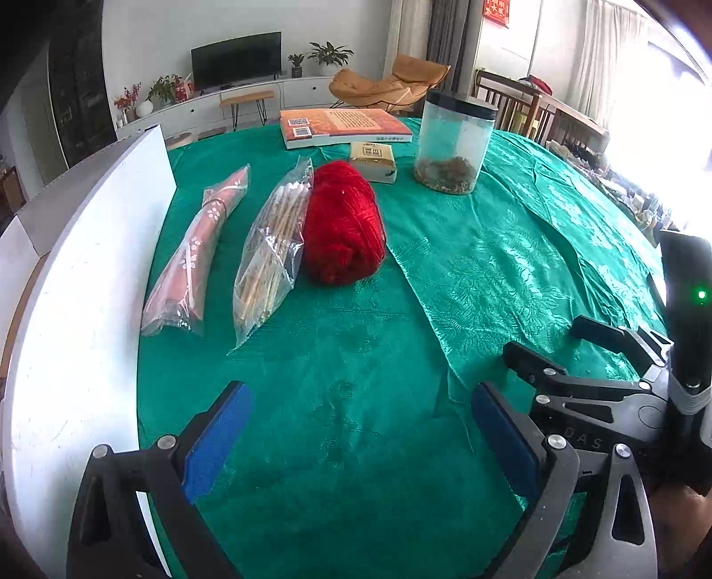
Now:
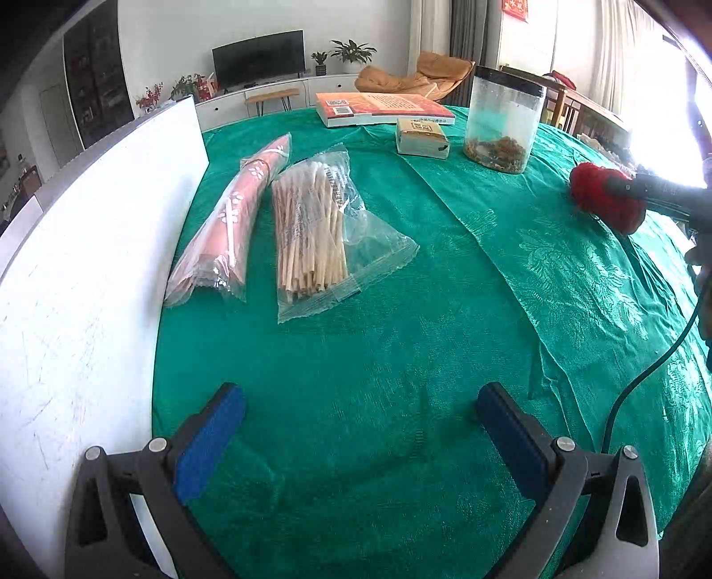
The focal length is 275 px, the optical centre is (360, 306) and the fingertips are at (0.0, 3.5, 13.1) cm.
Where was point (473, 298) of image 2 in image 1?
[391, 328]
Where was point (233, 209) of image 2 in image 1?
[192, 255]
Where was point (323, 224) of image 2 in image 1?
[268, 262]
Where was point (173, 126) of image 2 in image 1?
[143, 160]
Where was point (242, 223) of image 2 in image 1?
[200, 265]
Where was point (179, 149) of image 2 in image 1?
[148, 181]
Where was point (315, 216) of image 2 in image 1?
[261, 255]
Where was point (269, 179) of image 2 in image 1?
[226, 214]
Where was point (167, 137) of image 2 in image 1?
[138, 172]
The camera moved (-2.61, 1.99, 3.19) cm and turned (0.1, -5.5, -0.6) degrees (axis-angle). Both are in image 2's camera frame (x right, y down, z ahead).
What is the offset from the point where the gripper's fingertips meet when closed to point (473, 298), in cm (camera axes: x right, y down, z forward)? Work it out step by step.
In image 1: (391, 328)
Lens distortion: too large to triangulate
Depth by eye: about 14.5 cm
Right of the camera: about 6.3 cm
Down from the camera: about -0.5 cm
From the fingertips = (right, down, depth) - fingertips = (6.3, -0.5, 14.5) - (0.0, 3.5, 13.1) = (6.3, -4.0, 1.4) cm
Would the fingertips close on that exact spot? no
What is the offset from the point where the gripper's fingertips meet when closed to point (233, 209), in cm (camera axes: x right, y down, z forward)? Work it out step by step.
In image 1: (192, 255)
Lens distortion: large, but it mostly cancels out here
Without the rotation = (192, 255) rotated by (-0.1, 5.5, 0.6) degrees = (227, 257)
Disparity in y = 257 - 209 = 48 px
Pixels from centre = 257 - 306 = -49 px
Depth = (focal length * move down - pixels from centre * move ahead) / disparity = (275 * 1.99 - (-49) * 3.19) / 48 = (547.25 - (-156.31)) / 48 = 703.56 / 48 = 14.7 cm
Right of the camera: about -7.8 cm
Down from the camera: about -5.9 cm
From the fingertips = (right, down, depth) - fingertips = (-7.8, -5.9, 14.7) - (0.0, 3.5, 13.1) = (-7.8, -9.4, 1.6) cm
Would the fingertips close on that exact spot? no
